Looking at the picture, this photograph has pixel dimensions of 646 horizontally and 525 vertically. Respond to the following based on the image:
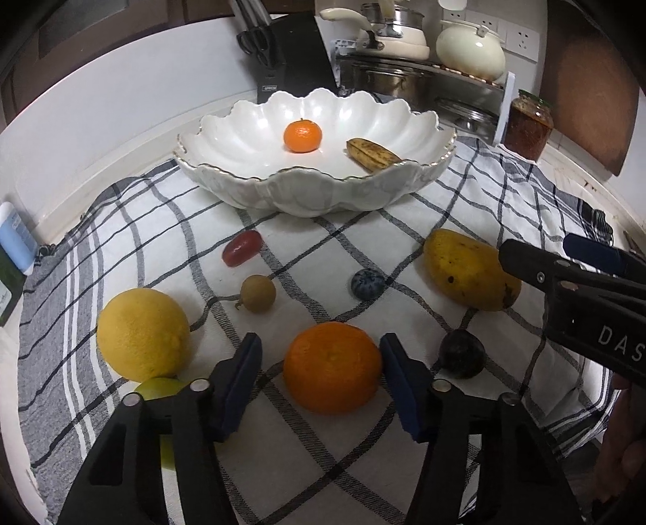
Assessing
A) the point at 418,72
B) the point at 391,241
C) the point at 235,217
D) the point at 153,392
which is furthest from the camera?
the point at 418,72

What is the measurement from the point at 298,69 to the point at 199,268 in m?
0.400

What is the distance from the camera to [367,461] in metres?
0.096

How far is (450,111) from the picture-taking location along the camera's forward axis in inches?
16.63

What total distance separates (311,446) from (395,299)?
0.102 metres

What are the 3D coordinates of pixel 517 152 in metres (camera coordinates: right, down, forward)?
(0.401, -0.248, 0.337)

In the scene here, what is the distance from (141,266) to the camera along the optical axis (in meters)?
0.184

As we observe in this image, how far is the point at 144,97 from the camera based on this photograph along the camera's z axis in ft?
0.872

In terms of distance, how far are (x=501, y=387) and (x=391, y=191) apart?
0.148 m

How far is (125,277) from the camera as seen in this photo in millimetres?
177

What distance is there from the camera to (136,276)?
0.177 meters

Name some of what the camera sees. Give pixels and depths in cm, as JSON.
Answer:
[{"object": "white bowl", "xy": [250, 137], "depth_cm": 28.8}, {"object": "big orange", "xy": [332, 368], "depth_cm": 9.7}]

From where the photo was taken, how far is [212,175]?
0.142 metres

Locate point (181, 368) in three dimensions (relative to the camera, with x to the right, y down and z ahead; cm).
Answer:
(-7.7, 5.3, 11.6)

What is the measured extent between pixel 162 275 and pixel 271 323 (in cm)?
11.1

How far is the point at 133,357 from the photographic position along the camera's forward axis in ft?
0.297

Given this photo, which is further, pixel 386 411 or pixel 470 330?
pixel 470 330

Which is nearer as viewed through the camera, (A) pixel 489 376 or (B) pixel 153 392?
(B) pixel 153 392
